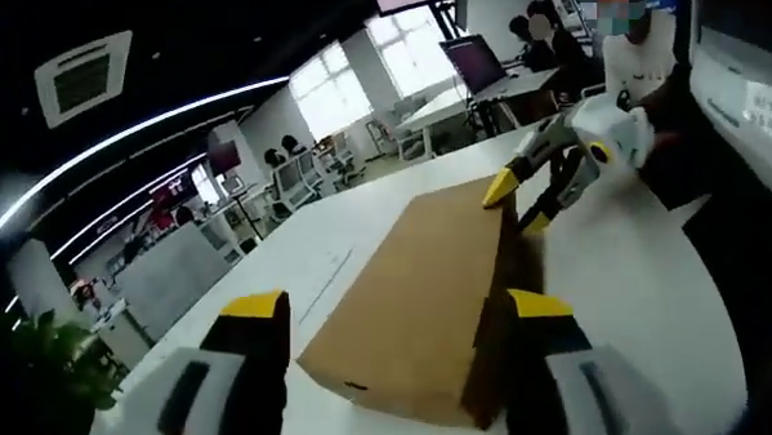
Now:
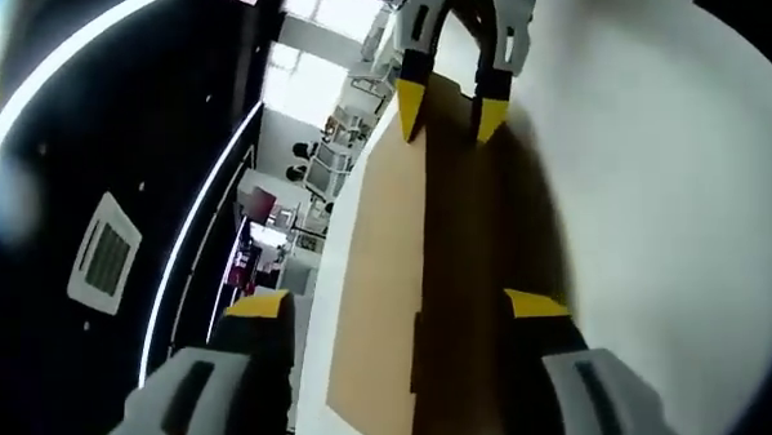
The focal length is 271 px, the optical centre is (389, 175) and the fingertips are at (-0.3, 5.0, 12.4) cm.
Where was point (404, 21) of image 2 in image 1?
[535, 141]
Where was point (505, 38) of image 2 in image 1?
[571, 187]
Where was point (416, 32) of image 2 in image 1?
[536, 153]
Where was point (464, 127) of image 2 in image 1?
[515, 219]
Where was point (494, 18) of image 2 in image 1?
[573, 174]
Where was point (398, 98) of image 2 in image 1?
[501, 180]
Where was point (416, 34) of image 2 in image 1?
[535, 153]
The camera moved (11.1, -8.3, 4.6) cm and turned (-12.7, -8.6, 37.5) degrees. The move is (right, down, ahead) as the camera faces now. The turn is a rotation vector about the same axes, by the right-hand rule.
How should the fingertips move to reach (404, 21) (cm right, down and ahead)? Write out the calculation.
Same point in image 1: (535, 141)
Lens distortion: too large to triangulate
Depth by eye ≈ 16.7 cm
Right of the camera ≈ 1.0 cm
Down from the camera ≈ -10.8 cm
From the fingertips = (right, down, depth) - fingertips = (1.0, -10.8, 16.7) - (-0.3, 5.0, 12.4) = (1.3, -15.8, 4.3) cm
Between the fingers? no
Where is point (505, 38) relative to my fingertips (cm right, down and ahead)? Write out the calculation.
Same point in image 1: (571, 187)
Lens distortion: too large to triangulate
Depth by eye ≈ 16.8 cm
Right of the camera ≈ 8.6 cm
Down from the camera ≈ -10.1 cm
From the fingertips = (right, down, depth) - fingertips = (8.6, -10.1, 16.8) - (-0.3, 5.0, 12.4) = (8.9, -15.1, 4.4) cm
Between the fingers? no
